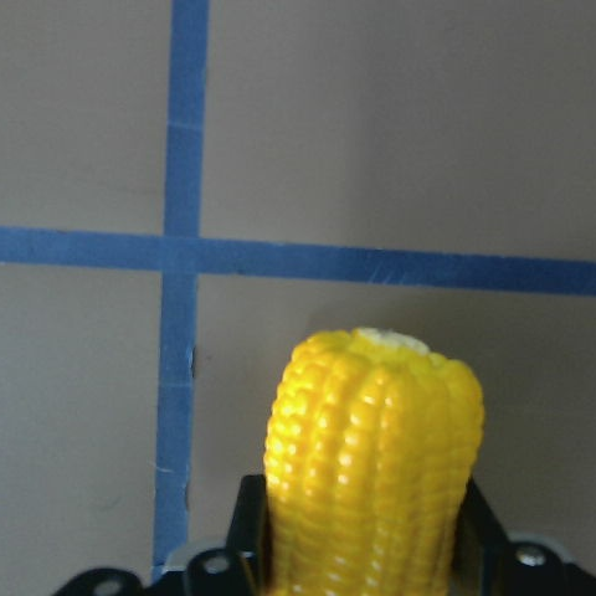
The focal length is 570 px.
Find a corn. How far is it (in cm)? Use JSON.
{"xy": [375, 425], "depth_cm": 12.4}
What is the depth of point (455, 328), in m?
0.161
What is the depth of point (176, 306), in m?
0.160
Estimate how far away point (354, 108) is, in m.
0.154
